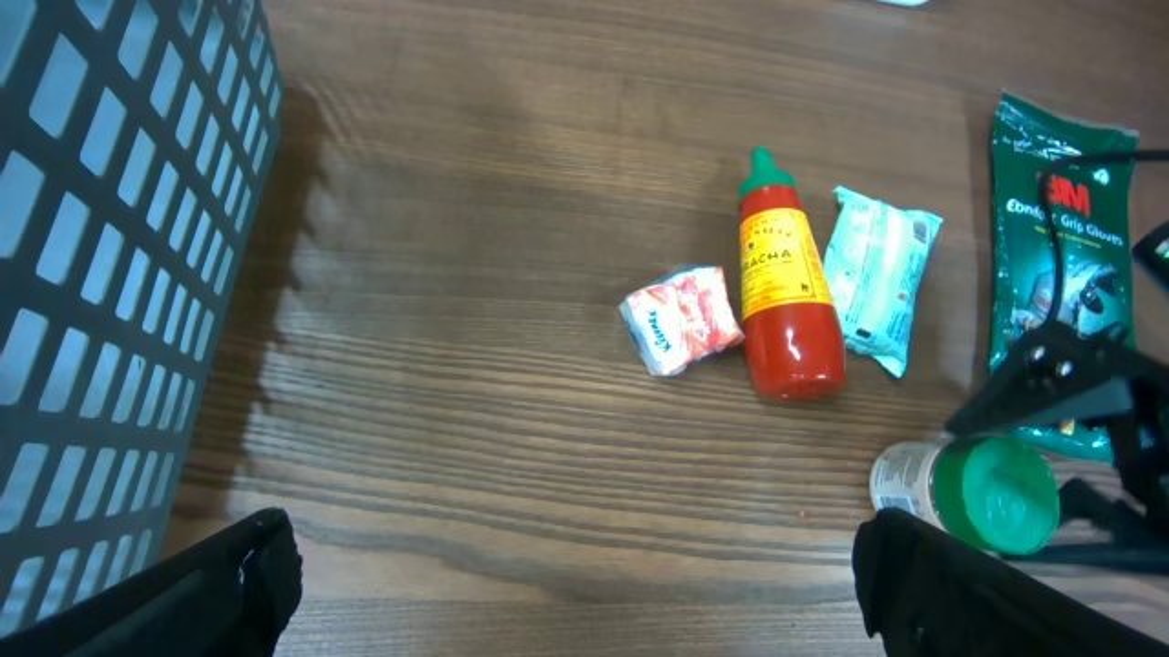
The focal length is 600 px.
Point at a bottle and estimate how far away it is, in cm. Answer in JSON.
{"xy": [789, 312], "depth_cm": 36.5}
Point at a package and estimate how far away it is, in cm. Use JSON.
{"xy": [883, 236], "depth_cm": 41.6}
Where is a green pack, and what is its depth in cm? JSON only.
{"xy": [1036, 137], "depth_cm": 49.7}
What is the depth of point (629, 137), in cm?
43.6
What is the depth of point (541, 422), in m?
0.37
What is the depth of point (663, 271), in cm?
41.5
